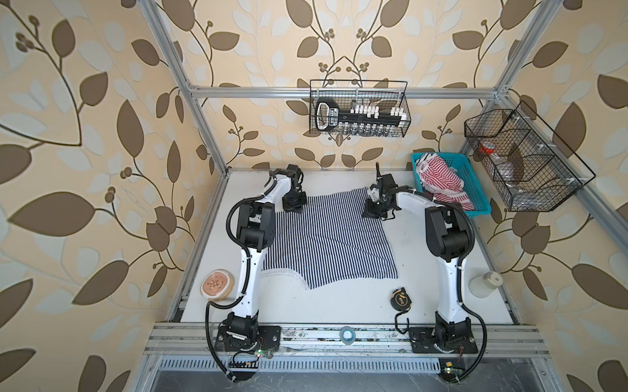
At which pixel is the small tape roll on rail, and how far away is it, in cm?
(348, 335), 76.5 cm
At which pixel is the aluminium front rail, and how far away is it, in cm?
(311, 340), 76.7 cm
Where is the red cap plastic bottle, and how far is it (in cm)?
(485, 146), 89.5 cm
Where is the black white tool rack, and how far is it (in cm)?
(357, 120), 85.8 cm
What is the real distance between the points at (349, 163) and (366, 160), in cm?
8.6
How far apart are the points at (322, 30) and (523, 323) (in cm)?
120.6
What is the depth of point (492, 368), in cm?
71.0
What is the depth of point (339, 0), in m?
0.734
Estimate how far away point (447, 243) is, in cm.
59.3
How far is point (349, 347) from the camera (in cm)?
74.6
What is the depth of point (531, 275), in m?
0.803
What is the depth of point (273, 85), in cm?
92.6
